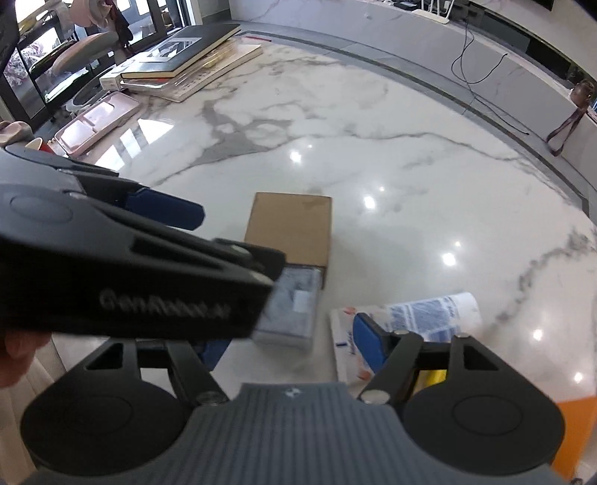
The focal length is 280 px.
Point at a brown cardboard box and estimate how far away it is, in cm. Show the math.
Position in the image: (293, 224)
Edge pixels: (248, 223), (330, 239)
Span in pixels = √((330 − 248)² + (239 − 223)²) = 84 px
Real span ≈ 5.7 cm
Distance from the camera = focal length × real span ÷ span in pixels = 280 × 5.7 ÷ 84 = 19.0 cm
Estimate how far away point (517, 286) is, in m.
0.20
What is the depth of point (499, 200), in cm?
25.0
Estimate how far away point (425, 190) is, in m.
0.26
